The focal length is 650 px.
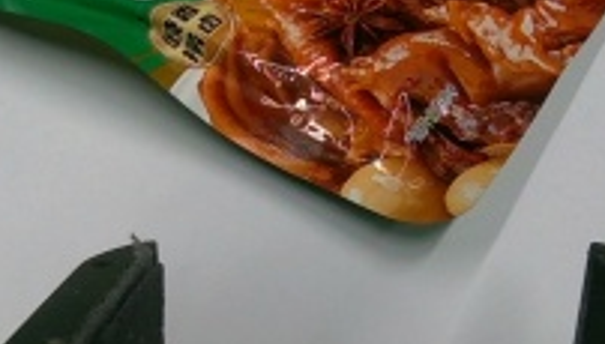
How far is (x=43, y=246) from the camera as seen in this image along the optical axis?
5.92 inches

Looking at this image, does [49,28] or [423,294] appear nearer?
[423,294]

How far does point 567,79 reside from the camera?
0.20m

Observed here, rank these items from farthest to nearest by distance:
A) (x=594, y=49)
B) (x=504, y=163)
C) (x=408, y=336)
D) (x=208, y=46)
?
(x=594, y=49) → (x=208, y=46) → (x=504, y=163) → (x=408, y=336)

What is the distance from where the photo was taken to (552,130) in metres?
0.18

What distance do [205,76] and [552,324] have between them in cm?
10.6

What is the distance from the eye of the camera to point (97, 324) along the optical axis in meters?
0.07

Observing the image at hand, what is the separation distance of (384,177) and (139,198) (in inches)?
2.37

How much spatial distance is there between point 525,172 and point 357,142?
46mm

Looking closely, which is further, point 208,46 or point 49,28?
point 49,28

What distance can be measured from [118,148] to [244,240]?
4.6 centimetres

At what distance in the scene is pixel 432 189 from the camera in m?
0.15

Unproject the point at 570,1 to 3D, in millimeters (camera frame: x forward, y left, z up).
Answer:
(212, -85, 54)

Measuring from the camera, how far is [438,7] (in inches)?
7.71

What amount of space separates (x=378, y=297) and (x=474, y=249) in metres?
0.03

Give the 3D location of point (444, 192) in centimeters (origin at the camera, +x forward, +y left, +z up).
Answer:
(15.1, -3.3, -0.5)

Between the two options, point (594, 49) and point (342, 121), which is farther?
point (594, 49)

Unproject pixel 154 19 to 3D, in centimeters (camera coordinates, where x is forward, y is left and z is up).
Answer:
(18.8, 4.1, 4.2)

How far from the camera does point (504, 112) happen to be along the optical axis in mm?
171

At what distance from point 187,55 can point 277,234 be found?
0.06 m

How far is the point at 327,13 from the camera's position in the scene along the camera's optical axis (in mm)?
192

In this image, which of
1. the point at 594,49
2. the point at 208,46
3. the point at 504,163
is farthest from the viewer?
the point at 594,49

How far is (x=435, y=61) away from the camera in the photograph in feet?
0.59
